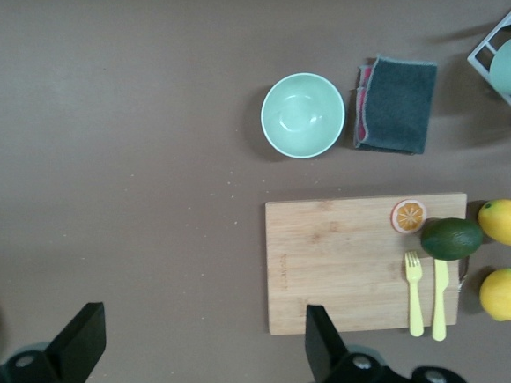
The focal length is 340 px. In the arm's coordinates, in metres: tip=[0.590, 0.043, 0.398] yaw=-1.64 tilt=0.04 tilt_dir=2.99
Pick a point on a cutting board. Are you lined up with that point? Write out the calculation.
Cutting board: pixel (336, 251)
Going straight down, the gripper lands at: (223, 187)
Error right in the picture ≈ 0.185 m
Error up in the picture ≈ -0.108 m
Picture right, in the arm's axes = (cos(yaw), sin(yaw)) = (cos(-1.64), sin(-1.64)) = (-0.069, -0.998)
Picture up, in the arm's axes = (-sin(yaw), cos(yaw)) = (0.998, -0.069)
Move = error right * picture right + error up * picture up = 0.185 * (-0.069, -0.998) + (-0.108) * (0.998, -0.069) = (-0.121, -0.177) m
Goal = tip + move = (0.590, 0.043) + (-0.121, -0.177) = (0.469, -0.134) m
Length of the move = sqrt((-0.121)^2 + (-0.177)^2) = 0.214 m
Lined up (within 0.02 m)? 0.214 >= 0.02, so no
